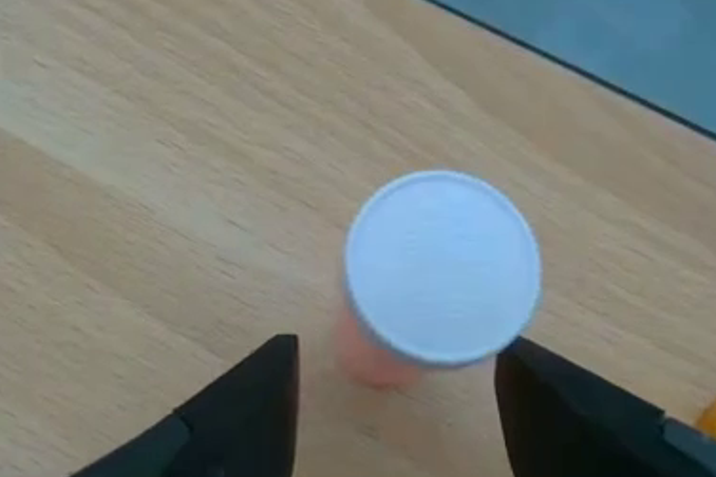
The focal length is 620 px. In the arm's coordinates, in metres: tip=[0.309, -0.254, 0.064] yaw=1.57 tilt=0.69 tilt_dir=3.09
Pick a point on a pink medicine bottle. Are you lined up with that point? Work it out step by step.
Pink medicine bottle: pixel (439, 274)
Spot straight below the gripper: (405, 372)
Offset right in the picture: about 0.000 m
Offset up in the picture: about 0.007 m
Picture right, in the arm's axes = (cos(yaw), sin(yaw)) = (cos(1.57), sin(1.57)) = (0.001, 1.000)
Picture up, in the arm's axes = (-sin(yaw), cos(yaw)) = (-1.000, 0.001)
Move = offset right * picture right + offset up * picture up = 0.000 * (0.001, 1.000) + 0.007 * (-1.000, 0.001) = (-0.007, 0.000) m
New position = tip + move = (0.309, -0.254) + (-0.007, 0.000) = (0.302, -0.254) m
Distance to move = sqrt((-0.007)^2 + 0.000^2) = 0.007 m
Lined up (within 0.02 m)? 0.007 < 0.02, so yes
